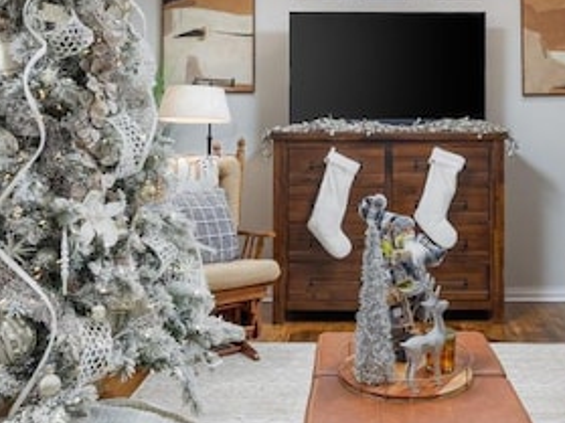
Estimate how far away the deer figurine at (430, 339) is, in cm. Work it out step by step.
Edges: (427, 298), (415, 384)
Physical size: about 26.2 cm
Size in pixels = sqrt((427 - 415)^2 + (384 - 298)^2) = 87 px
Focal length: about 760 px
Depth = focal length * physical size / size in pixels = 760 * 26.2 / 87 = 228.9 cm
